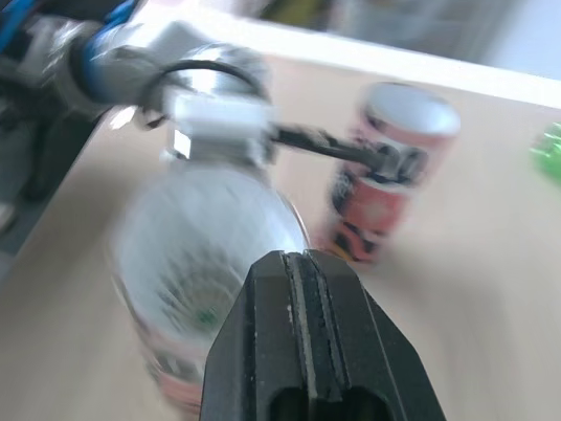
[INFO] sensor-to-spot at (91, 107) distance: 0.330 m
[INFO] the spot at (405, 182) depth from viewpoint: 0.281 m
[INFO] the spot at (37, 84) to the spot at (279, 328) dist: 0.348 m
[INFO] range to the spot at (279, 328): 0.063 m
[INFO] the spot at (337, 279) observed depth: 0.075 m
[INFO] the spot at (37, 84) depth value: 0.323 m
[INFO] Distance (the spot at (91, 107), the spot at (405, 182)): 0.254 m
